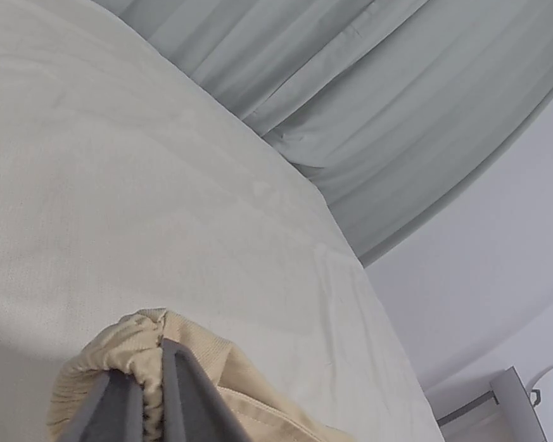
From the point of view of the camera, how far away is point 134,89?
1.768 feet

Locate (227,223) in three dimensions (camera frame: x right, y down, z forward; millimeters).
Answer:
(-74, 5, 508)

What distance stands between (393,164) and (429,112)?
1.036ft

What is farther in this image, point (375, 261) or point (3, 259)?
point (375, 261)

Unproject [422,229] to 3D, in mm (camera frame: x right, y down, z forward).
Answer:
(919, 66, 2133)

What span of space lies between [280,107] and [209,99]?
329 millimetres

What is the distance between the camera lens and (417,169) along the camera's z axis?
1.831m

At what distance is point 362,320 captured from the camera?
2.777 ft

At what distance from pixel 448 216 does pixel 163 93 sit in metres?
1.935

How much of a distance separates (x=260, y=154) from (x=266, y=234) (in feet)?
1.723

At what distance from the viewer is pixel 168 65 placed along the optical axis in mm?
932

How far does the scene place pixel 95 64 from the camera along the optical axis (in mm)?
463

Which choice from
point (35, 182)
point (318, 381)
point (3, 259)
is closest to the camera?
point (3, 259)

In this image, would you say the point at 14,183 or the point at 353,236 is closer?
the point at 14,183

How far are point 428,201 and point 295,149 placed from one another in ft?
3.355

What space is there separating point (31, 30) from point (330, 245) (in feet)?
3.175

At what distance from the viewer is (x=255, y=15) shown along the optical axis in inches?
40.16

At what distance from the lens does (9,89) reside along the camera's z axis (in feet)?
0.799

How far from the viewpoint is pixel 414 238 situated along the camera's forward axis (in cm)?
214.5

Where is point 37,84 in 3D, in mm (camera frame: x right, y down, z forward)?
(-269, -159, 289)

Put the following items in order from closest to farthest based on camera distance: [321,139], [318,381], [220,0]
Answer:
[318,381], [220,0], [321,139]

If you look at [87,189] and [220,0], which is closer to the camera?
[87,189]

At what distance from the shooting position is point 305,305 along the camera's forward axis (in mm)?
577
